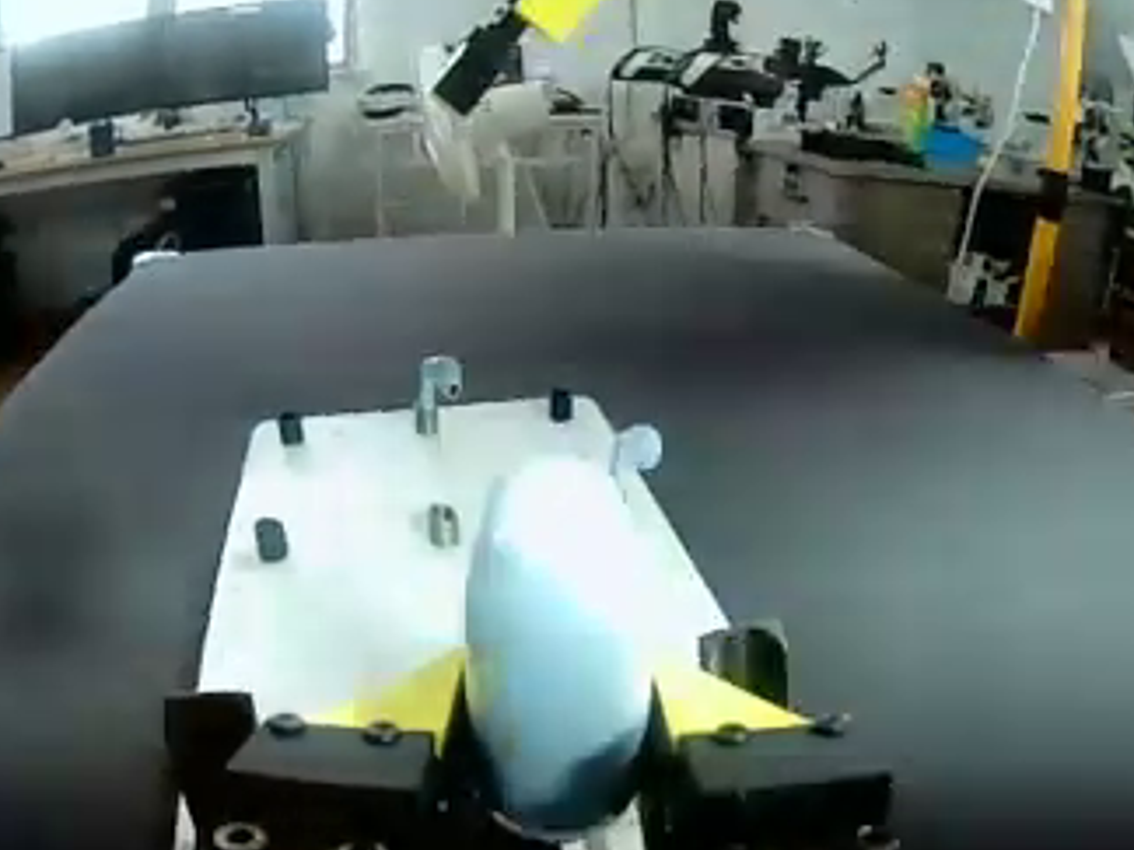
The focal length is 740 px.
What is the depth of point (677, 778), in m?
0.078
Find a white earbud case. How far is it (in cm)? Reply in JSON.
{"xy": [561, 578], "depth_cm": 8.6}
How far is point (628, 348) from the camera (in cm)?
42.8
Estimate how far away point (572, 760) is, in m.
0.088
